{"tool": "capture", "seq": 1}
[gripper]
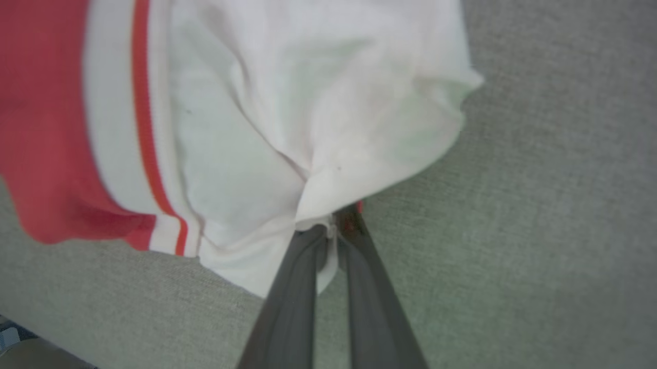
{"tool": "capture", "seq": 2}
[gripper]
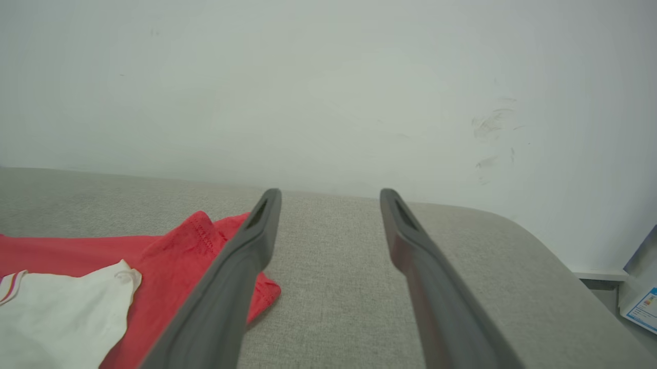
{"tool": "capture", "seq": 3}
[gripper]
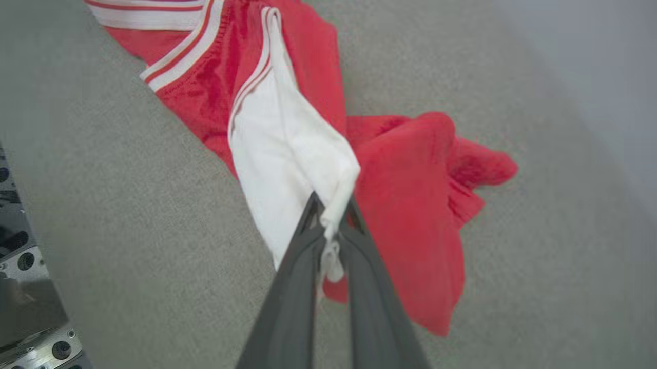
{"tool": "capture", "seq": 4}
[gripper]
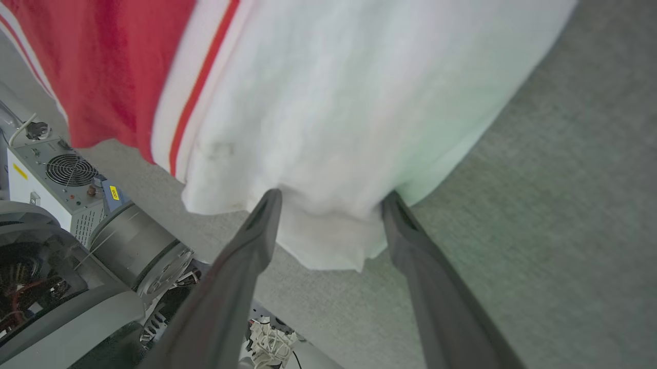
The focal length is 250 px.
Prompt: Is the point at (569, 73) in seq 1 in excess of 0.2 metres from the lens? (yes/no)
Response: no

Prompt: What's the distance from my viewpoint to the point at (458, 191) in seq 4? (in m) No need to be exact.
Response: About 0.08 metres from the camera.

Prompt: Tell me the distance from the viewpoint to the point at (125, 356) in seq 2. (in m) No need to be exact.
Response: Somewhere near 0.17 metres.

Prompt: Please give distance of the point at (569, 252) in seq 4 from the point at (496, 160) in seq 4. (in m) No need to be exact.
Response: Looks like 0.04 metres.

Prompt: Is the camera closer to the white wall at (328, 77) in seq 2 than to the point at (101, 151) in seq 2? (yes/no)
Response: yes

